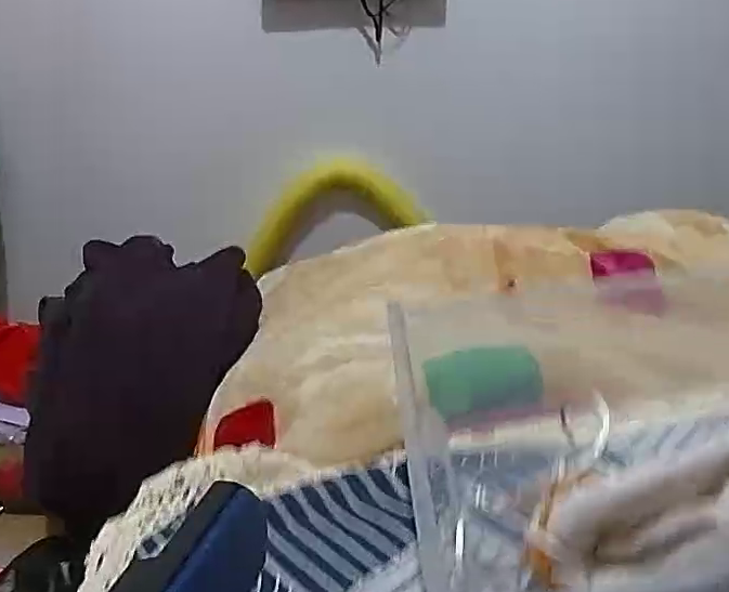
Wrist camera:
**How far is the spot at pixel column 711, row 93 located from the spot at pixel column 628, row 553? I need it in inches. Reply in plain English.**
Just about 62.5 inches.

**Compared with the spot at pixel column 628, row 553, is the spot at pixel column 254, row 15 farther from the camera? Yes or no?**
yes

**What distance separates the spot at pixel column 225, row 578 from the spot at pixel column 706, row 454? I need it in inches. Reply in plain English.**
Around 6.6 inches.

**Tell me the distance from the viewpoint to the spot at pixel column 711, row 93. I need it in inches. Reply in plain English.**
The camera is 57.3 inches from the spot at pixel column 711, row 93.

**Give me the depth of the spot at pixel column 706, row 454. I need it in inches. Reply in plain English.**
Looks like 7.7 inches.

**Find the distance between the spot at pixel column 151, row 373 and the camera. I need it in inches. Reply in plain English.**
Estimated at 27.5 inches.

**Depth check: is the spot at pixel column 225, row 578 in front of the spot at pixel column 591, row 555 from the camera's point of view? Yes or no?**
yes

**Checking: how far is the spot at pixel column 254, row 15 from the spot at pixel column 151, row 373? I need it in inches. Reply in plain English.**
My estimate is 39.2 inches.

